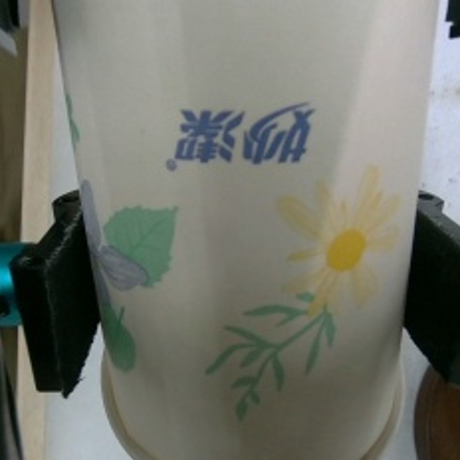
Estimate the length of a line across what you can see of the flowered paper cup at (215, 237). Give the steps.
Physical span ≈ 5.9 cm
Edge pixels: (88, 237), (411, 237)
Span in pixels = 411 - 88 = 323 px
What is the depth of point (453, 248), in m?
0.079
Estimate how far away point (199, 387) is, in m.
0.076
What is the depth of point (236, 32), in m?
0.054
